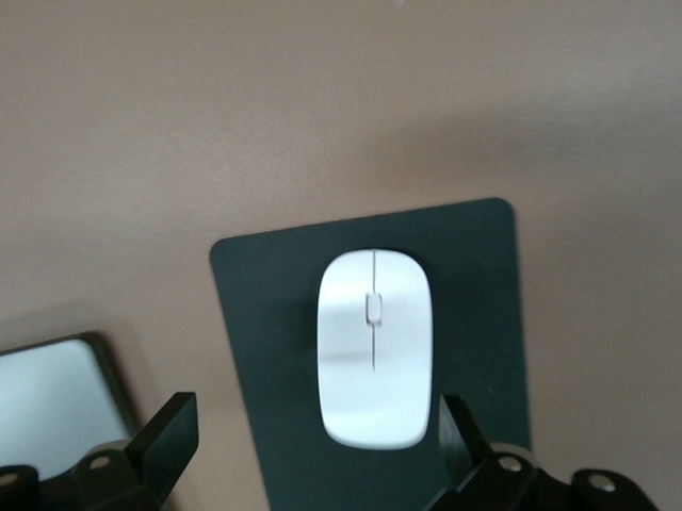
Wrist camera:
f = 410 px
<question>Compute the norm of the vector from point (70, 178) to point (283, 94). Give it in centimeters.</question>
<answer>About 12.5 cm, straight-line.</answer>
<question>What's the range from the camera to point (561, 285)? Give it in centimeters.</question>
<answer>I'd estimate 21.2 cm.</answer>
<question>Depth estimate for point (232, 77), please. Give it in centimeters.</question>
<answer>That's 20.2 cm.</answer>
